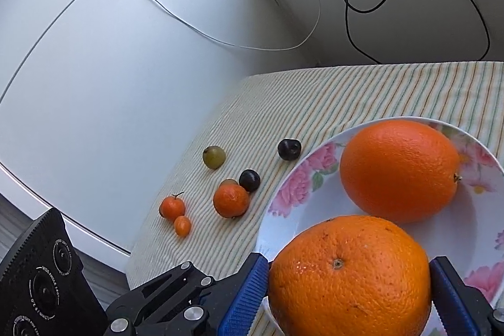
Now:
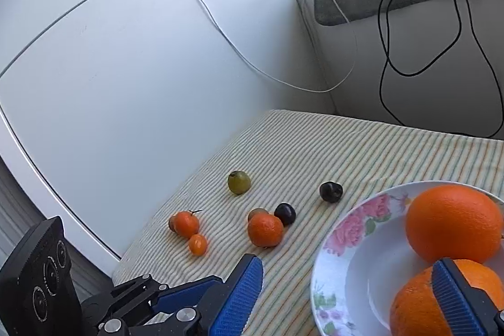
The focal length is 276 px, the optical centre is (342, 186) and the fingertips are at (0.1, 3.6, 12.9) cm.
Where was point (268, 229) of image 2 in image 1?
[229, 200]
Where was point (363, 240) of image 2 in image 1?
[310, 196]
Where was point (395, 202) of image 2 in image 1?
[341, 149]
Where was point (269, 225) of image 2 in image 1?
[229, 195]
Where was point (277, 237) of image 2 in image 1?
[241, 205]
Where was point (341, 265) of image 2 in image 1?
[289, 227]
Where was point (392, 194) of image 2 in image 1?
[338, 141]
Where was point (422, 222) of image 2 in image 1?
[353, 169]
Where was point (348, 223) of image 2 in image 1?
[293, 181]
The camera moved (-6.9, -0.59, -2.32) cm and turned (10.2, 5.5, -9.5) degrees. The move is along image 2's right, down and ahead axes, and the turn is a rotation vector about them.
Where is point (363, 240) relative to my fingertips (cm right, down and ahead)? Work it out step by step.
In image 1: (310, 196)
Lens distortion: small
Without the rotation = (310, 196) rotated by (-10.2, -5.5, 9.5) degrees = (276, 238)
Parallax in x = 276 − 363 = -87 px
Pixels from centre = 276 − 342 = -66 px
Depth = (focal length × move right − pixels from centre × move ahead) ÷ parallax = (276 × (-6.9) − (-66) × (-2.32)) ÷ (-87) = (-1904.4 − 153.12) ÷ (-87) = -2057.52 ÷ (-87) = 23.6 cm
Right of the camera = (x − centre x) × depth ÷ focal length = (363 − 342) × 23.6 ÷ 276 = 1.8 cm
Down from the camera = (y − centre y) × depth ÷ focal length = (240 − 186) × 23.6 ÷ 276 = 4.6 cm
Offset = (right, down, depth) − fingertips = (1.8, 4.6, 23.6) − (0.1, 3.6, 12.9) = (1.7, 1.0, 10.7) cm
Between the fingers? no
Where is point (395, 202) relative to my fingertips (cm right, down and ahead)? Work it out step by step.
In image 1: (341, 149)
Lens distortion: small
Without the rotation = (341, 149) rotated by (-10.2, -5.5, 9.5) degrees = (317, 196)
Parallax in x = 317 − 395 = -78 px
Pixels from centre = 317 − 342 = -25 px
Depth = (focal length × move right − pixels from centre × move ahead) ÷ parallax = (276 × (-6.9) − (-25) × (-2.32)) ÷ (-78) = (-1904.4 − 58) ÷ (-78) = -1962.4 ÷ (-78) = 25.2 cm
Right of the camera = (x − centre x) × depth ÷ focal length = (395 − 342) × 25.2 ÷ 276 = 4.8 cm
Down from the camera = (y − centre y) × depth ÷ focal length = (202 − 186) × 25.2 ÷ 276 = 1.5 cm
Offset = (right, down, depth) − fingertips = (4.8, 1.5, 25.2) − (0.1, 3.6, 12.9) = (4.7, -2.1, 12.3) cm
Between the fingers? no
